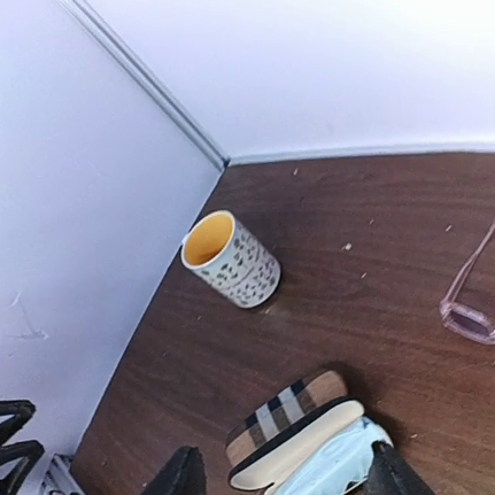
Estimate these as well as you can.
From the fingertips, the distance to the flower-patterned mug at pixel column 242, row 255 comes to 40.6cm.
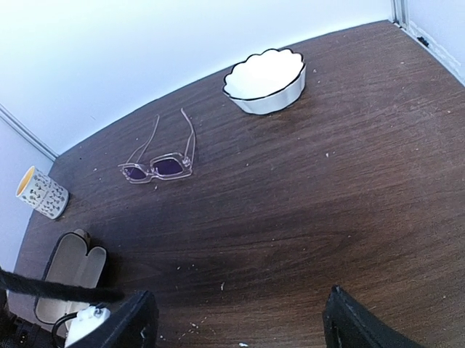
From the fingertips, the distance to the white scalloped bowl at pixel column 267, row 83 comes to 38.3cm.
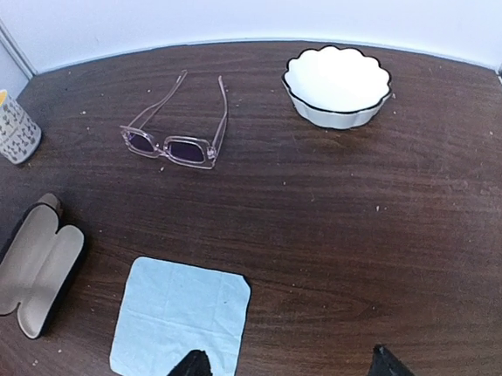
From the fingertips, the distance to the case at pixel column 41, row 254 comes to 36.7cm.
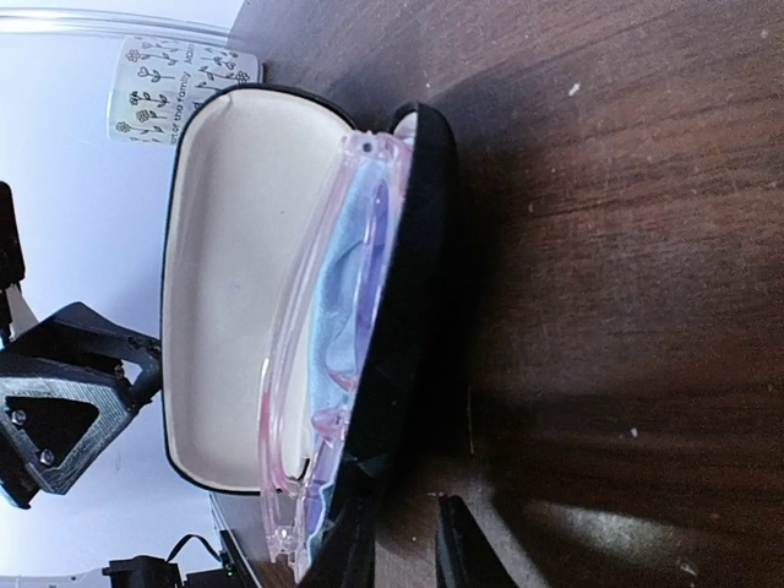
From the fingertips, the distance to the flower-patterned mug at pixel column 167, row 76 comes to 31.0cm.
